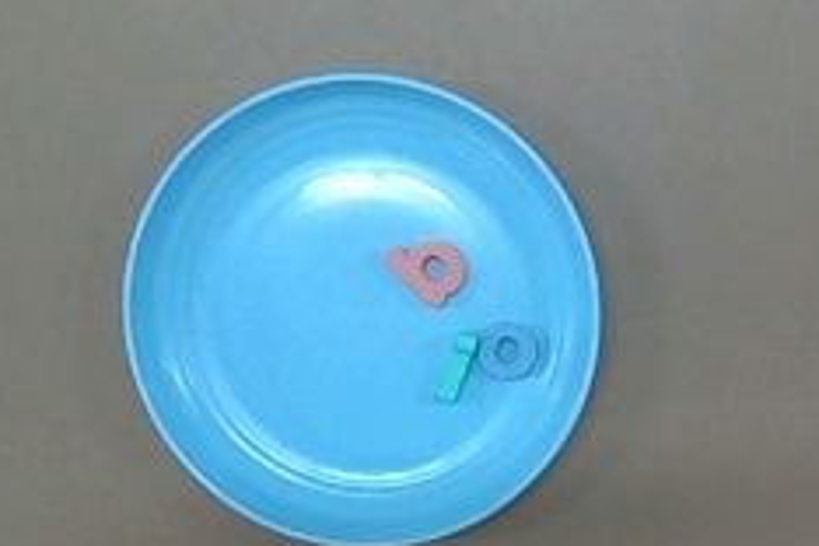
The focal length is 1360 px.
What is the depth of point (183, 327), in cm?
57.4
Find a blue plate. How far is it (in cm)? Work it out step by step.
Location: (236, 414)
Opposite edges: (124, 311), (600, 311)
Size in pixels = 600 - 124 = 476 px
Real size ≈ 19.7 cm
Distance from the camera = focal length × real size / size in pixels = 1360 × 19.7 / 476 = 56.3 cm
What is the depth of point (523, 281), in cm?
57.3
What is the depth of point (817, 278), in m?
0.579
